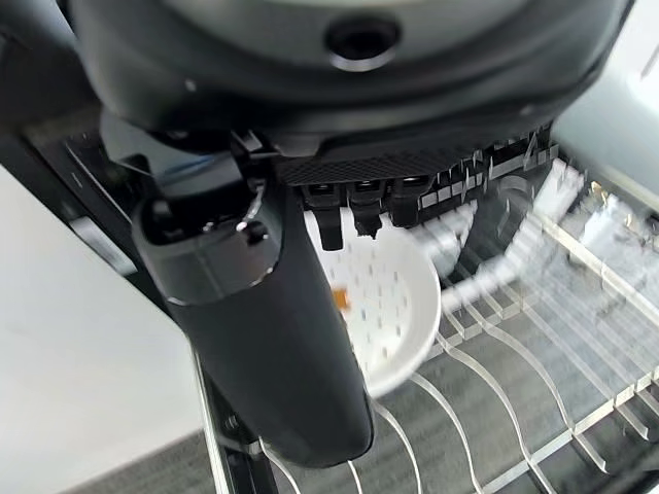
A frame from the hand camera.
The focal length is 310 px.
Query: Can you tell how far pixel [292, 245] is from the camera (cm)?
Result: 6.4
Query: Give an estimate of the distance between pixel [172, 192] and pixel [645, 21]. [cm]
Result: 45.0
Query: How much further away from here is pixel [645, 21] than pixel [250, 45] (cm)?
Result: 24.1
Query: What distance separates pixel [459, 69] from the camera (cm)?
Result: 4.1
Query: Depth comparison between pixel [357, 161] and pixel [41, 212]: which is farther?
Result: pixel [41, 212]
